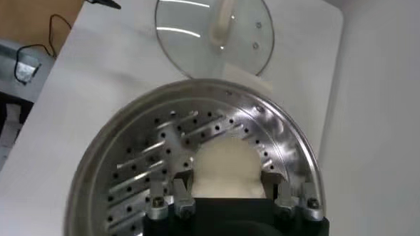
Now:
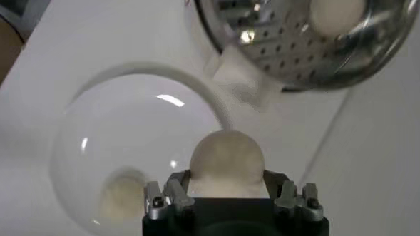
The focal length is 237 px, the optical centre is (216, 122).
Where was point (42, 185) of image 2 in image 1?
out of view
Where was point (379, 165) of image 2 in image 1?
out of view
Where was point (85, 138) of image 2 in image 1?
out of view
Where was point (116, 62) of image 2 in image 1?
out of view
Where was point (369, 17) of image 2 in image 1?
hidden
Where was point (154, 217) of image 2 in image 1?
on the gripper
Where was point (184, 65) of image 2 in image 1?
out of view
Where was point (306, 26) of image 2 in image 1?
hidden
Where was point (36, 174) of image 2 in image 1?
out of view
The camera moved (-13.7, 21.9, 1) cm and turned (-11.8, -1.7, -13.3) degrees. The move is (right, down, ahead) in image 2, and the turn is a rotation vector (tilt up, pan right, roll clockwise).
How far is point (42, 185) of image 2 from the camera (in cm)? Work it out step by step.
Same point in image 1: out of view, so can't triangulate
Depth ≈ 41.1 cm
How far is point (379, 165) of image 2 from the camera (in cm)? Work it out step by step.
Same point in image 1: out of view, so can't triangulate
Depth ≈ 60.1 cm
